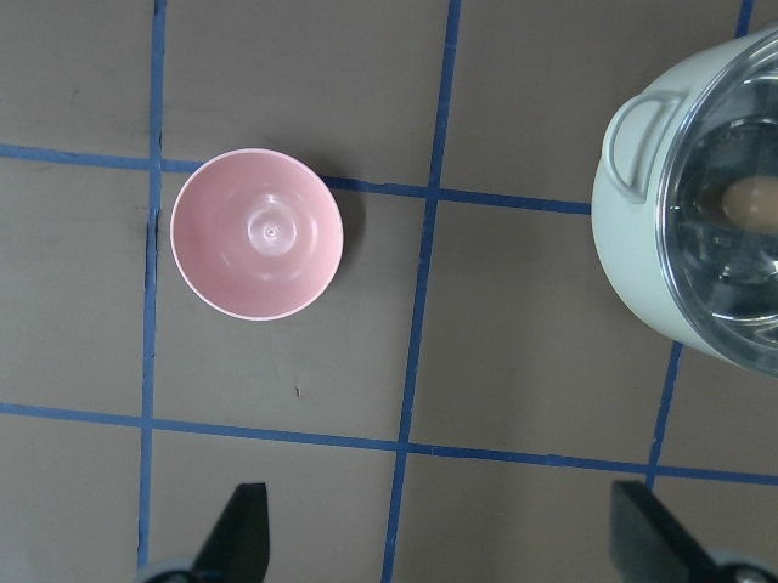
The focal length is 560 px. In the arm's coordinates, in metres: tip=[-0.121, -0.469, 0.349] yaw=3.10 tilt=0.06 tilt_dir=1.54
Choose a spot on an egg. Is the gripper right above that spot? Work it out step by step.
Egg: at (749, 201)
Going straight down, the gripper lands at: (406, 292)
Error right in the picture: about 0.259 m
Error up in the picture: about 0.080 m
Picture right, in the arm's axes = (cos(yaw), sin(yaw)) = (cos(3.10), sin(3.10)) = (-0.999, 0.042)
Picture up, in the arm's axes = (-sin(yaw), cos(yaw)) = (-0.042, -0.999)
Move = error right * picture right + error up * picture up = 0.259 * (-0.999, 0.042) + 0.080 * (-0.042, -0.999) = (-0.262, -0.069) m
Goal = tip + move = (-0.121, -0.469) + (-0.262, -0.069) = (-0.383, -0.538) m
Length of the move = sqrt((-0.262)^2 + (-0.069)^2) = 0.271 m
Lined up (within 0.02 m)? 0.271 >= 0.02, so no
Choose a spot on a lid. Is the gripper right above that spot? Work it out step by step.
Lid: at (717, 224)
Going straight down, the gripper lands at: (406, 292)
Error right in the picture: about 0.246 m
Error up in the picture: about 0.062 m
Picture right, in the arm's axes = (cos(yaw), sin(yaw)) = (cos(3.10), sin(3.10)) = (-0.999, 0.042)
Picture up, in the arm's axes = (-sin(yaw), cos(yaw)) = (-0.042, -0.999)
Move = error right * picture right + error up * picture up = 0.246 * (-0.999, 0.042) + 0.062 * (-0.042, -0.999) = (-0.248, -0.052) m
Goal = tip + move = (-0.121, -0.469) + (-0.248, -0.052) = (-0.369, -0.521) m
Length of the move = sqrt((-0.248)^2 + (-0.052)^2) = 0.253 m
Lined up (within 0.02 m)? 0.253 >= 0.02, so no
